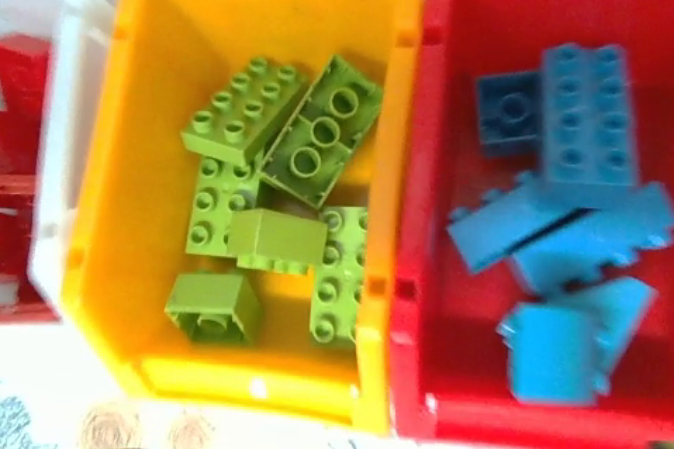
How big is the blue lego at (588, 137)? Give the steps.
Physical span ≈ 6.4 cm
Edge pixels: (588, 49), (588, 207)
Span in pixels = 207 - 49 = 158 px
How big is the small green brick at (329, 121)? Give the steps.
Physical span ≈ 6.5 cm
Edge pixels: (287, 190), (360, 73)
Span in pixels = sqrt((360 - 287)^2 + (190 - 73)^2) = 138 px
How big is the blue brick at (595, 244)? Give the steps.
Physical span ≈ 6.6 cm
Edge pixels: (521, 282), (673, 206)
Span in pixels = sqrt((673 - 521)^2 + (282 - 206)^2) = 170 px
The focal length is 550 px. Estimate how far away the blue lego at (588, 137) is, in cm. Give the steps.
Distance = focal length * physical span / span in pixels = 550 * 6.4 / 158 = 22.3 cm
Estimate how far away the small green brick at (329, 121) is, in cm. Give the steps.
Distance = focal length * physical span / span in pixels = 550 * 6.5 / 138 = 25.9 cm
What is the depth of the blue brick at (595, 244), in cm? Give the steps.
Distance = focal length * physical span / span in pixels = 550 * 6.6 / 170 = 21.4 cm
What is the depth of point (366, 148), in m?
0.268
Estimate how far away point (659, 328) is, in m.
0.237
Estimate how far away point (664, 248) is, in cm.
24.1
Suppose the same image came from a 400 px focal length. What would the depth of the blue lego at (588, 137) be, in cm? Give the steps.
Distance = focal length * physical span / span in pixels = 400 * 6.4 / 158 = 16.2 cm
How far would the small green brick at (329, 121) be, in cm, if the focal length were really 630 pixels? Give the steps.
Distance = focal length * physical span / span in pixels = 630 * 6.5 / 138 = 29.7 cm
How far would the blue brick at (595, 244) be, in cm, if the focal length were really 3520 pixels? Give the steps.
Distance = focal length * physical span / span in pixels = 3520 * 6.6 / 170 = 136.7 cm
